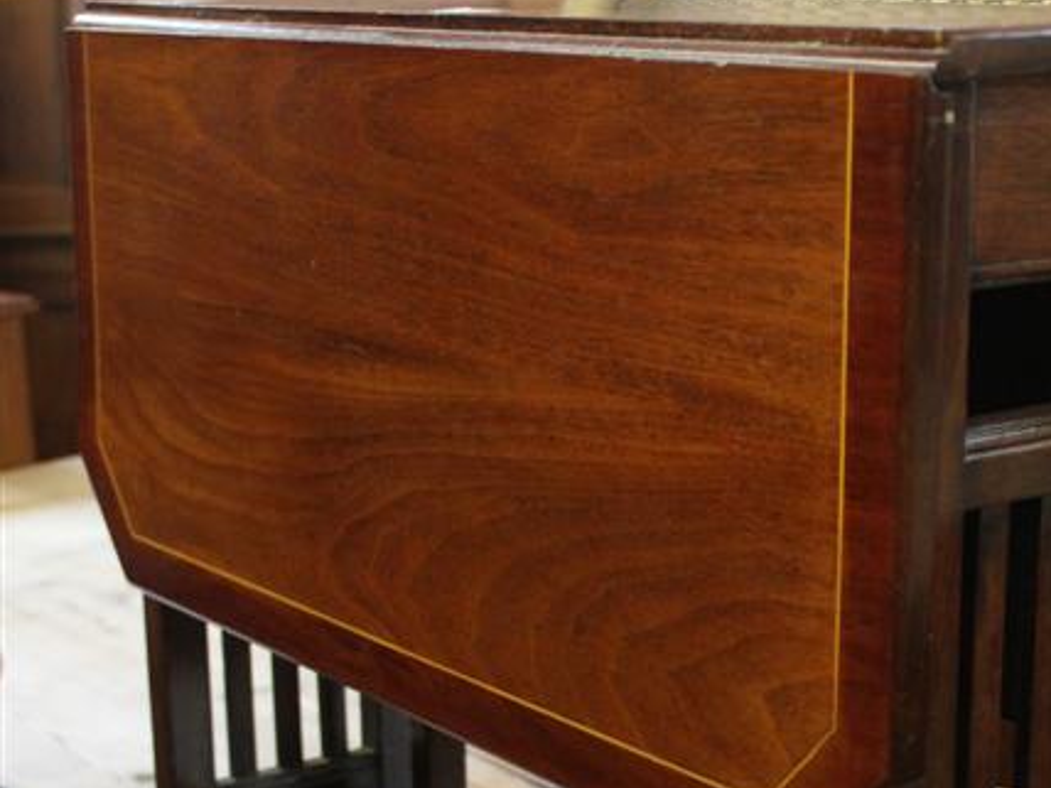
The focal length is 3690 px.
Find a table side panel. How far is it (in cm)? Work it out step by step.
Location: (511, 396)
Edge pixels: (84, 94), (887, 654)
Size in the image = √((887 − 84)² + (654 − 94)²) = 979 px
Real size ≈ 42.5 cm
Depth = focal length × real size ÷ size in the image = 3690 × 42.5 ÷ 979 = 160.2 cm
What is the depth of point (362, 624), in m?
1.775
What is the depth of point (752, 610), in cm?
148.4
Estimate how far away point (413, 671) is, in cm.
174.1
